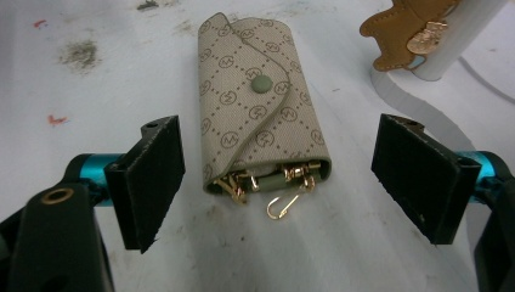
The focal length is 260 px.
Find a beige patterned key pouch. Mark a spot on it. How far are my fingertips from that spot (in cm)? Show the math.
Where the fingertips would meet: at (277, 166), depth ≈ 11.2 cm
Beige patterned key pouch: at (265, 155), depth ≈ 11.5 cm
Ahead = object depth − fingertip depth = 11.5 − 11.2 = 0.3 cm
Right of the fingertips ≈ -0.5 cm
Down from the fingertips ≈ -0.5 cm
Distance = √(ahead² + right² + down²) = √(0.3² + (-0.5)² + (-0.5)²) = 0.8 cm
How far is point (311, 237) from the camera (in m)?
0.124
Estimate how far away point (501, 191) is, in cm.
7.0
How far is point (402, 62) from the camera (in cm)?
14.9
